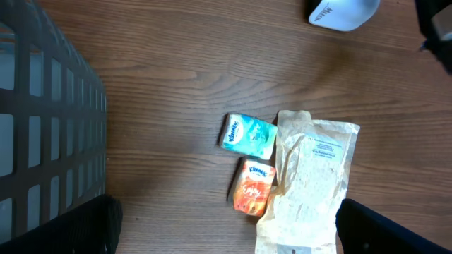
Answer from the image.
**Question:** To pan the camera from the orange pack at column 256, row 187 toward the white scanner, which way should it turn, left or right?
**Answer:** right

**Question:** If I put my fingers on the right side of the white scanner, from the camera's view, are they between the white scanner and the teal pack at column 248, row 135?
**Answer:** no

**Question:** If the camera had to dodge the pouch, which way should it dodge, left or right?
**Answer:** left

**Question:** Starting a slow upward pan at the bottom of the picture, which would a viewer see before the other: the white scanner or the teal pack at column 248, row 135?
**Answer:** the teal pack

